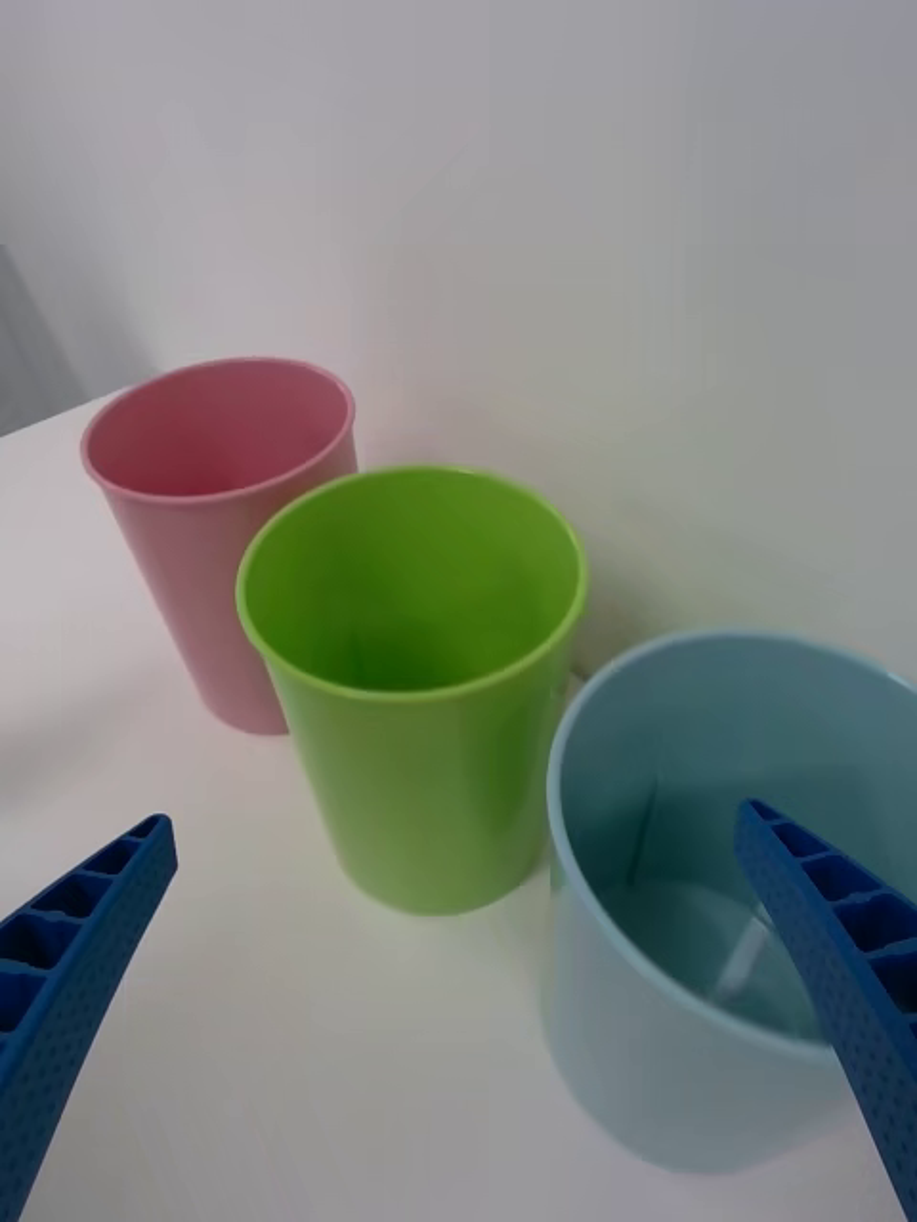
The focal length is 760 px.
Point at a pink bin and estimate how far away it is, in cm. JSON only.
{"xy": [214, 508], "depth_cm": 40.0}
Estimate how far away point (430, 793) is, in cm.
35.9
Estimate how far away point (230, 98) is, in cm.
55.8
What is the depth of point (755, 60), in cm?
29.0
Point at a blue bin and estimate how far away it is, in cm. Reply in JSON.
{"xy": [661, 1012], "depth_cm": 23.1}
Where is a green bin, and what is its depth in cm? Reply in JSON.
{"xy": [411, 707], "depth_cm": 30.4}
